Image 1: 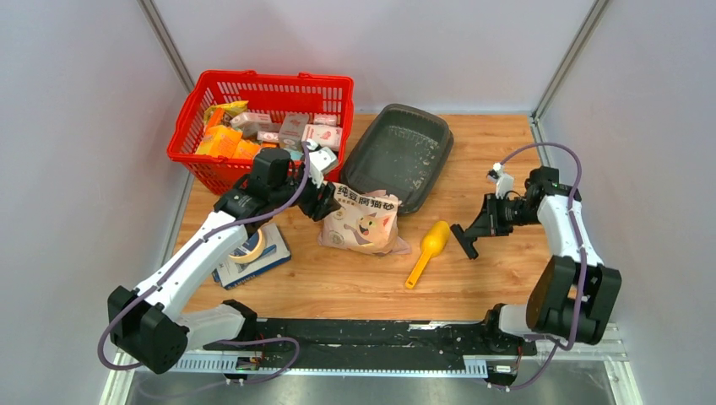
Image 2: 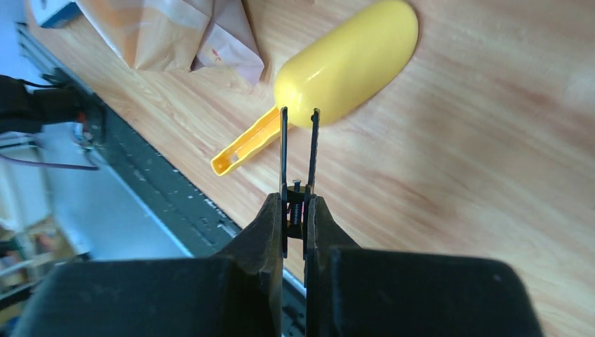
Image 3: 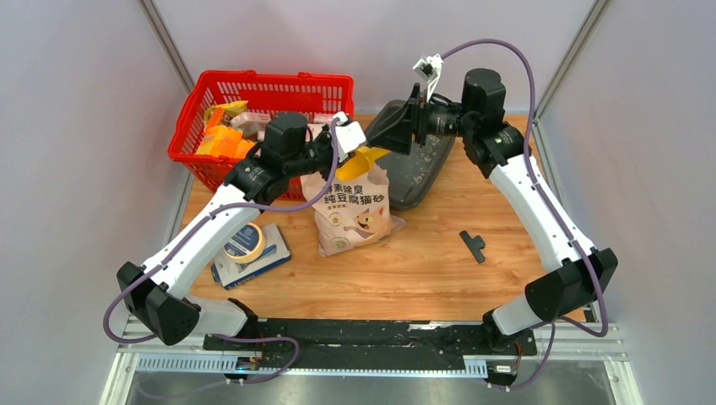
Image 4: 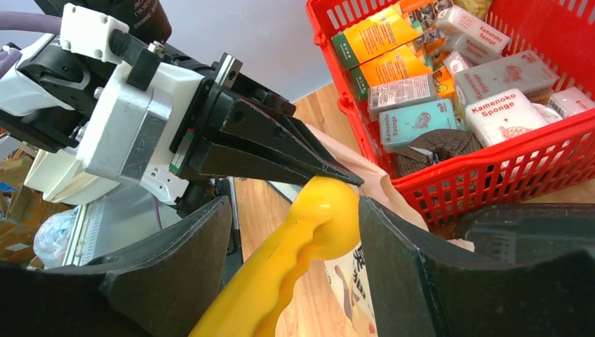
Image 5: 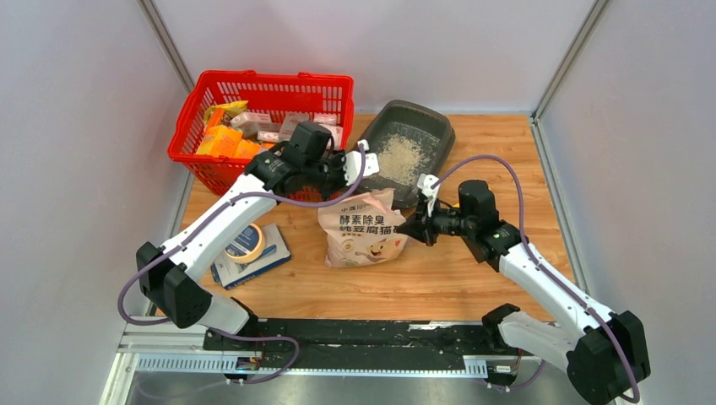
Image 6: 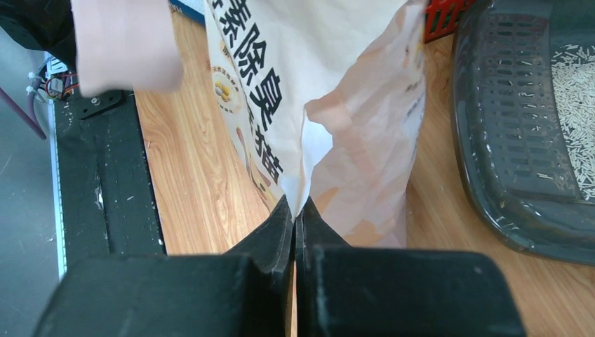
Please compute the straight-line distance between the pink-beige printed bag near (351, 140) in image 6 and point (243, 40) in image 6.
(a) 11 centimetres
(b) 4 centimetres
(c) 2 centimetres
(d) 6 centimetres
(d) 6 centimetres

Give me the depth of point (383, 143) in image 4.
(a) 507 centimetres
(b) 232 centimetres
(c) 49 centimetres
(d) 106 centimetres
(c) 49 centimetres

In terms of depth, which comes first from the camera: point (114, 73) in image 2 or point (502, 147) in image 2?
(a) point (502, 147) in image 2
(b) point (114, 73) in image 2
(a) point (502, 147) in image 2

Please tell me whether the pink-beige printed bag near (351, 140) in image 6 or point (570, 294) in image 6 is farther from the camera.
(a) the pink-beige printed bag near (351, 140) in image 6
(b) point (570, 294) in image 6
(b) point (570, 294) in image 6

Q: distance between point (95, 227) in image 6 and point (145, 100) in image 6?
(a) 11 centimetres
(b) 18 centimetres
(b) 18 centimetres

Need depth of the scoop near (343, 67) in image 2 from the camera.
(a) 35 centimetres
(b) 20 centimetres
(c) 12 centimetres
(b) 20 centimetres

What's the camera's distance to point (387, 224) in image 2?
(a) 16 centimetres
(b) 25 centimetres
(b) 25 centimetres

